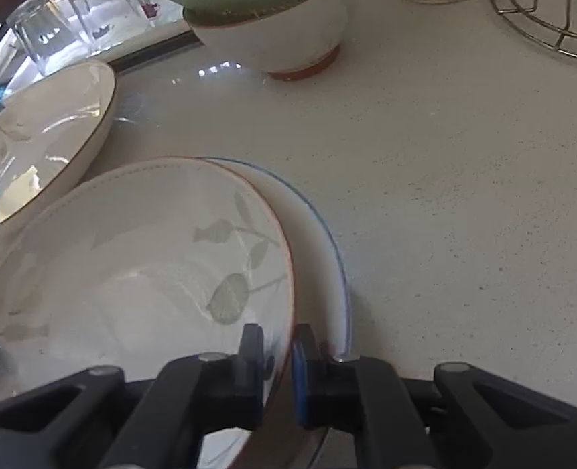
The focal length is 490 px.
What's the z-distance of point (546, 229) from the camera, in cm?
19.1 cm
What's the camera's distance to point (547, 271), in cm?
18.0 cm
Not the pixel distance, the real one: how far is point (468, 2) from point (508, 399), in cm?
30.7 cm
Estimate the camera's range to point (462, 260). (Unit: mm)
198 mm
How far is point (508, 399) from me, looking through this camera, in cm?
7.7 cm
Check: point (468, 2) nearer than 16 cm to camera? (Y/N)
N
